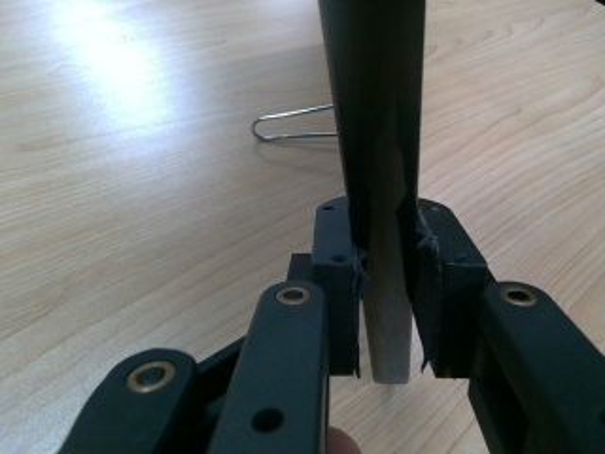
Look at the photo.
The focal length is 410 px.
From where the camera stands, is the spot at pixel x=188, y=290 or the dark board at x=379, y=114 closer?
dark board at x=379, y=114
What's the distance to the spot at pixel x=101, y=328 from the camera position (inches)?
6.3
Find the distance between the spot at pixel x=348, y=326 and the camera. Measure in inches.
3.2
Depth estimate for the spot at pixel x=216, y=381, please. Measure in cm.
6.9
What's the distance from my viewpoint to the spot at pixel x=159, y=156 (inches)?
8.6
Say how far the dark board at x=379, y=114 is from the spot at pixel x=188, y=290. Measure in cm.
13.0
